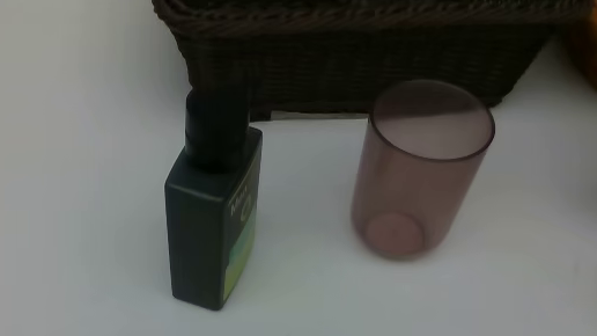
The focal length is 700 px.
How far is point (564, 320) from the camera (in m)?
0.426
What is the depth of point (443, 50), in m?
0.475
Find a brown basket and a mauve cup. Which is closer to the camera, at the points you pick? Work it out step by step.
Brown basket: at (315, 49), depth ≈ 46.9 cm
Mauve cup: at (430, 130), depth ≈ 41.4 cm
Comparison: 41.4 < 46.9
Answer: mauve cup
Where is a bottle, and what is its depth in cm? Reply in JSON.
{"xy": [215, 174], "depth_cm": 34.7}
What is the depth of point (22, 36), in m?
0.590
